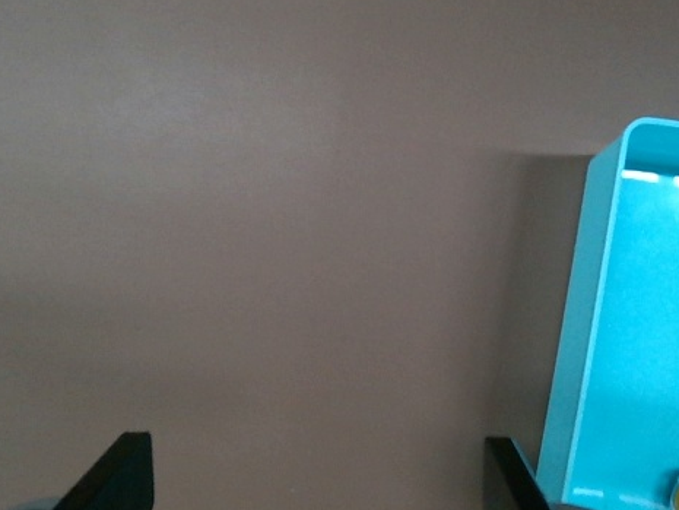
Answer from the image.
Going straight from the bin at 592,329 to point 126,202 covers 388 mm.
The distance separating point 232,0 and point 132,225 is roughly 212 mm.
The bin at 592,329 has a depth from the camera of 366 mm.
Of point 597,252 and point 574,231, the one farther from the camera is point 574,231.
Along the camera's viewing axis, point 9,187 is 512 mm out.
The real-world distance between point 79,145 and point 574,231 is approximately 430 mm.
